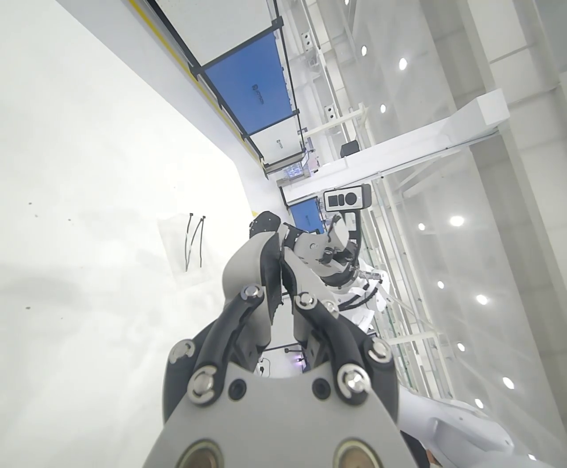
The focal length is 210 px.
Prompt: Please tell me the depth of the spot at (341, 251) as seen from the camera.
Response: Roughly 25.0 cm from the viewpoint.

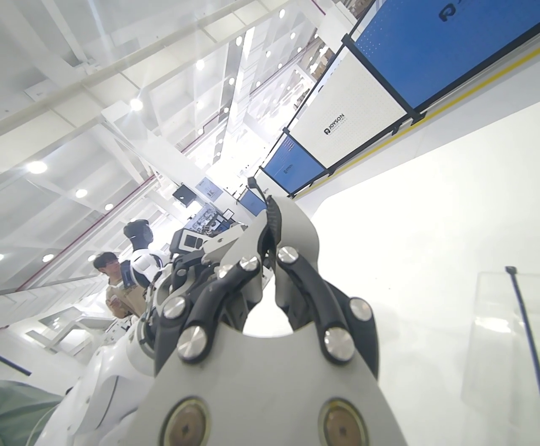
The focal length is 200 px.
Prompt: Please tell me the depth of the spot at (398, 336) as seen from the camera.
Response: Roughly 20.9 cm from the viewpoint.

